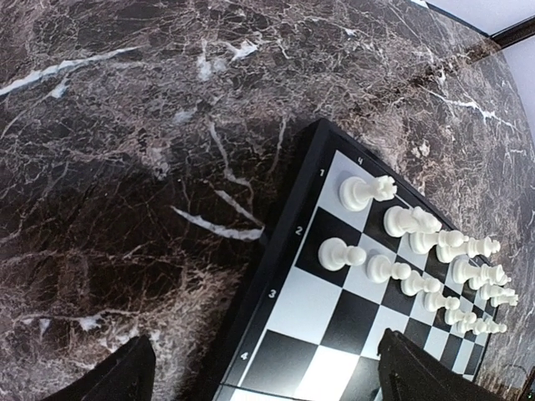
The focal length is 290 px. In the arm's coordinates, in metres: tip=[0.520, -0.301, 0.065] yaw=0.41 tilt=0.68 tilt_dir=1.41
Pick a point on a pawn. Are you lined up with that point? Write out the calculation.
Pawn: pixel (335, 254)
Where the gripper would land, going straight down: (240, 332)
Offset right in the image ≈ 0.045 m
Offset up in the image ≈ 0.034 m
Image right, in the arm's axes = (cos(yaw), sin(yaw)) = (cos(0.41), sin(0.41)) = (0.917, 0.399)
Image up, in the arm's axes = (-sin(yaw), cos(yaw)) = (-0.399, 0.917)
Move = offset right × image right + offset up × image up = 0.045 × (0.917, 0.399) + 0.034 × (-0.399, 0.917) = (0.028, 0.049) m
Goal = tip + move = (0.520, -0.301) + (0.028, 0.049) = (0.548, -0.252) m
Length of the move = √(0.028² + 0.049²) = 0.056 m
Lined up (within 0.02 m)? 0.056 ≥ 0.02, so no
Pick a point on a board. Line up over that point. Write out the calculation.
Board: pixel (303, 333)
Where the gripper would land, going straight down: (240, 332)
Offset right in the image ≈ 0.032 m
Offset up in the image ≈ -0.005 m
Image right, in the arm's axes = (cos(yaw), sin(yaw)) = (cos(0.41), sin(0.41)) = (0.917, 0.399)
Image up, in the arm's axes = (-sin(yaw), cos(yaw)) = (-0.399, 0.917)
Move = offset right × image right + offset up × image up = 0.032 × (0.917, 0.399) + (-0.005) × (-0.399, 0.917) = (0.031, 0.008) m
Goal = tip + move = (0.520, -0.301) + (0.031, 0.008) = (0.551, -0.293) m
Length of the move = √(0.031² + 0.008²) = 0.032 m
Lined up before the move (within 0.02 m)? 0.032 ≥ 0.02, so no
